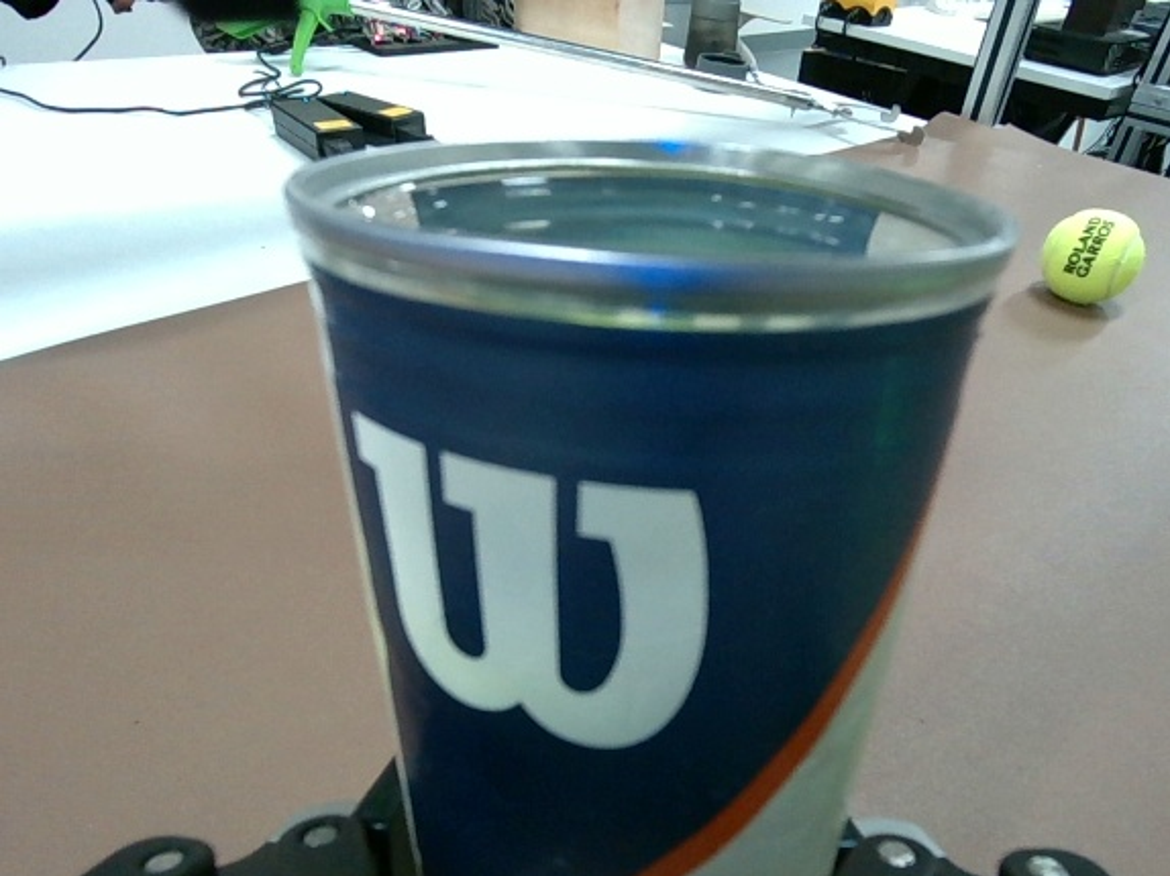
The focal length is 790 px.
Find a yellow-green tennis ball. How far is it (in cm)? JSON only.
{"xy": [1093, 253], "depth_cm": 57.2}
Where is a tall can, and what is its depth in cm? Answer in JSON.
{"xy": [649, 377], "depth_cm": 6.8}
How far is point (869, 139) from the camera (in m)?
0.92
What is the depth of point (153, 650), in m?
0.28
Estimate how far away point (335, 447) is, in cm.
37.7
